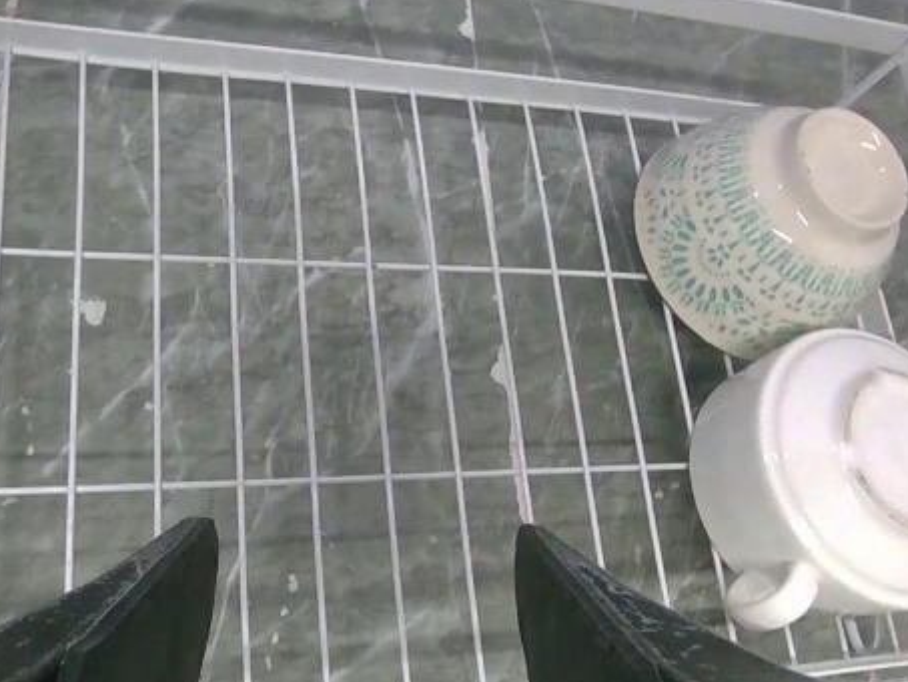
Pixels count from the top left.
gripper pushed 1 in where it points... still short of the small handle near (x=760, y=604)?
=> yes
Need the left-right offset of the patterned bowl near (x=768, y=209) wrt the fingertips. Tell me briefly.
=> Best guess: 5.8 in right.
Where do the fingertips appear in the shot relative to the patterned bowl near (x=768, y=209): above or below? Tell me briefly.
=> The fingertips appear below the patterned bowl near (x=768, y=209) in the shot.
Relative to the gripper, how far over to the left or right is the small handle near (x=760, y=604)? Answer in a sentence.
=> That's 5.2 in right.
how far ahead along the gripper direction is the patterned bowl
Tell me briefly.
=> 7.1 in in the pointing direction.
